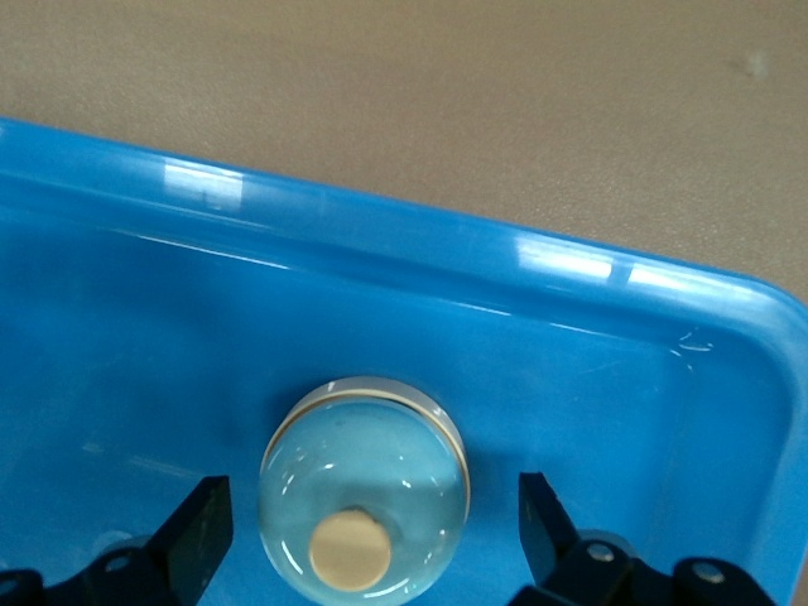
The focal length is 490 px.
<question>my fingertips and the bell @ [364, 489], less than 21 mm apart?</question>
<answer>no</answer>
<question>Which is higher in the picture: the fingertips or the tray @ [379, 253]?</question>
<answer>the tray @ [379, 253]</answer>
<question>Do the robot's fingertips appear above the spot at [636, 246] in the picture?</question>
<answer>no</answer>
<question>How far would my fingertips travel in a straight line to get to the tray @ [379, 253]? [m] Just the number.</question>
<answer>0.084</answer>
